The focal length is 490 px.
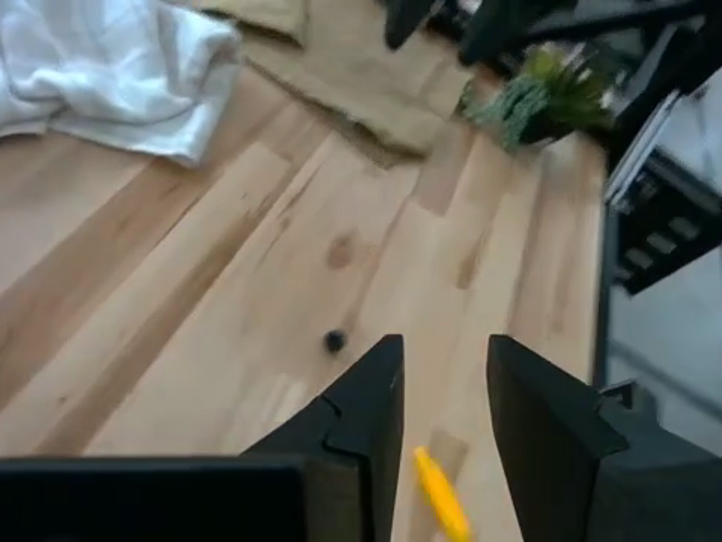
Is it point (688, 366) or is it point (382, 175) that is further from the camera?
point (688, 366)

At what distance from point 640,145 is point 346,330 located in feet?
1.635

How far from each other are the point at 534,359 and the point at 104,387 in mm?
273

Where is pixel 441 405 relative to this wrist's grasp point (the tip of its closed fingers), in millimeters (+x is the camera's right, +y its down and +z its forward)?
(41, 82, 258)

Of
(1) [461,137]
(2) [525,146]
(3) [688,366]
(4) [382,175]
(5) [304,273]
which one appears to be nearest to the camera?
(5) [304,273]

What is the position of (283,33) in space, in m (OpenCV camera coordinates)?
(-0.078, -0.243, 0.510)

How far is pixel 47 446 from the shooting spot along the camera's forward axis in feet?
0.875

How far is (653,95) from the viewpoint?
603mm

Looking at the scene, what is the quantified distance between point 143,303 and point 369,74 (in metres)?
0.350

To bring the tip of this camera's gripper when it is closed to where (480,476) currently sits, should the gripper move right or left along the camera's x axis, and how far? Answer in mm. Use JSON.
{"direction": "right", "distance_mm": 67}

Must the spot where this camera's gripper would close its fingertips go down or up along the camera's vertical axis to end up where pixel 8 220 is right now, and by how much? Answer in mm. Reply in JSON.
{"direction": "up", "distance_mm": 51}

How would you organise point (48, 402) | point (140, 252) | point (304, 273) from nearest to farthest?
point (48, 402) < point (140, 252) < point (304, 273)

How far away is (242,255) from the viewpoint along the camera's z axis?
367 mm

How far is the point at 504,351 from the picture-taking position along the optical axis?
0.311 feet

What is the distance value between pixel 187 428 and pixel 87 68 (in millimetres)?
269

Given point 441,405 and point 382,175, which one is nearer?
point 441,405

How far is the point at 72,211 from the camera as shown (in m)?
0.336

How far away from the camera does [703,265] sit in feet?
8.474

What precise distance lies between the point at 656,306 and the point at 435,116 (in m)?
2.182

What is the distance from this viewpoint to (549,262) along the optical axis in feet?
1.640

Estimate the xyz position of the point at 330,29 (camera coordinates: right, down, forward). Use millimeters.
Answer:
(-33, -271, 552)

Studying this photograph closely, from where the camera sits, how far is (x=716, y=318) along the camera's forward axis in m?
2.368

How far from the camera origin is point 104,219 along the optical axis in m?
0.342

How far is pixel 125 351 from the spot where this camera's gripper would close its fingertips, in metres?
0.255

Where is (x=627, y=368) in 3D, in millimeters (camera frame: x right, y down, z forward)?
(1109, 404, 1915)

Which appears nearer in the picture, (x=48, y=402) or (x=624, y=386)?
(x=48, y=402)

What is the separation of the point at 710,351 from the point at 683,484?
2756 millimetres
